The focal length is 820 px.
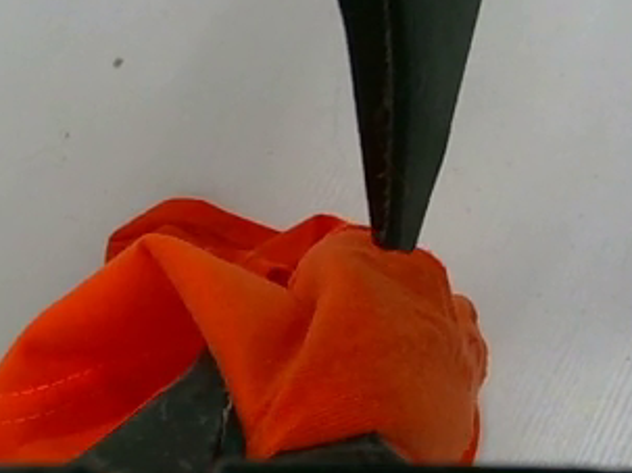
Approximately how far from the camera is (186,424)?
9.2cm

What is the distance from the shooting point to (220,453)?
0.084 meters

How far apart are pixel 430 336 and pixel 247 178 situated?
0.361 m

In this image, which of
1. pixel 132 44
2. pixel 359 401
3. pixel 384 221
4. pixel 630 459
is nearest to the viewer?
pixel 359 401

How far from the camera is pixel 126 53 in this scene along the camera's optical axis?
511 millimetres

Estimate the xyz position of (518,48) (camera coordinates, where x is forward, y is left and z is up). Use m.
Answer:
(0.500, -0.123, 0.114)

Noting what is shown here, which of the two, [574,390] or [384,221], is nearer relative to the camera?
[384,221]

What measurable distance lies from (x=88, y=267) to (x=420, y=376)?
38.4 centimetres

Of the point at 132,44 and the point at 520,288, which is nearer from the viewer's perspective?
the point at 520,288

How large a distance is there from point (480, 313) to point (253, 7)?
9.26 inches

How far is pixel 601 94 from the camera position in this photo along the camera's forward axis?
1.607 ft

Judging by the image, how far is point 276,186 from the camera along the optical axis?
483 millimetres

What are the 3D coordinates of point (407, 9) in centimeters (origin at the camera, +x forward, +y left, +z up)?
(10.7, -1.2, 3.0)

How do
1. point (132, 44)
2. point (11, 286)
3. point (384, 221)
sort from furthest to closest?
point (132, 44)
point (11, 286)
point (384, 221)

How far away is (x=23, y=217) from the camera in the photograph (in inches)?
19.08

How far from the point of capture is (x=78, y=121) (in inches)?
19.67

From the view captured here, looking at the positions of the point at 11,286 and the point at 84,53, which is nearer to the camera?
the point at 11,286

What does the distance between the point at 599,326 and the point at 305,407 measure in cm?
39.1

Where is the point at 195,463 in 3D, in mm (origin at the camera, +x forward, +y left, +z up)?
(81, 12, -23)

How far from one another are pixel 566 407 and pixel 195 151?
0.257 m

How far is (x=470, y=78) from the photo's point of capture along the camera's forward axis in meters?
0.496

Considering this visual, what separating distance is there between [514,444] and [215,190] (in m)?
0.220

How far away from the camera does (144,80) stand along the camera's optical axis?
1.657 feet
